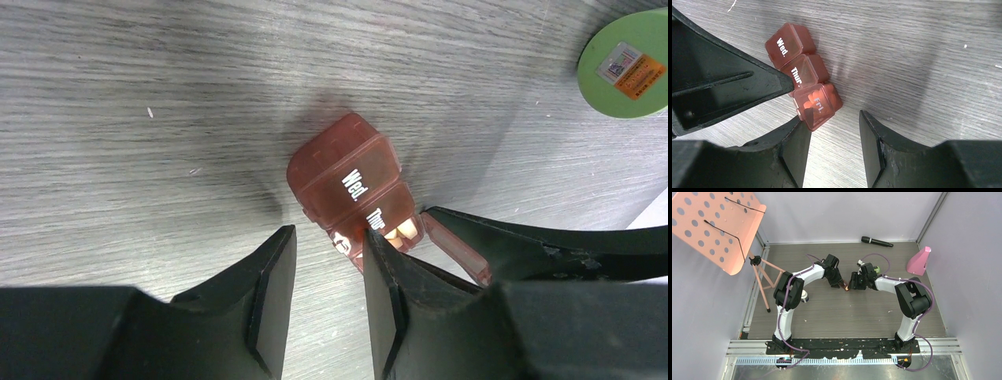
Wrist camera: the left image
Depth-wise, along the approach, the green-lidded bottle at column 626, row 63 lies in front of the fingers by 7 cm.
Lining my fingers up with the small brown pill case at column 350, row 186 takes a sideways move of 1 cm to the right.
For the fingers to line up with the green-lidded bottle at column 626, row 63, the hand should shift 15 cm to the right.
